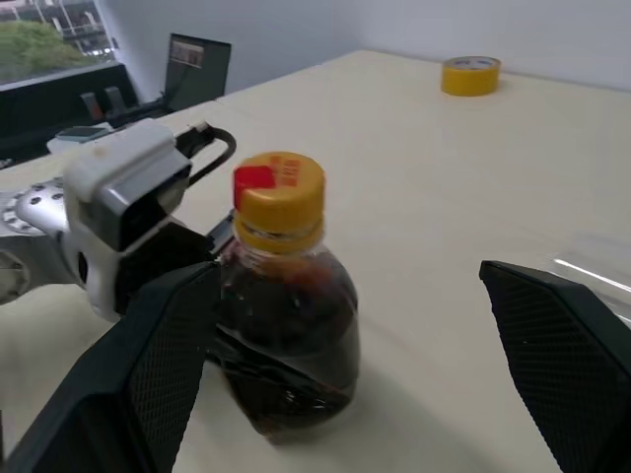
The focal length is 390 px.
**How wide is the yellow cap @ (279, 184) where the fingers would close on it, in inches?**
about 1.1 in

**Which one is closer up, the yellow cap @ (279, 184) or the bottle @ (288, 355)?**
the yellow cap

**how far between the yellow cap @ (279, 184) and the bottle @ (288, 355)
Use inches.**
about 2.6 in

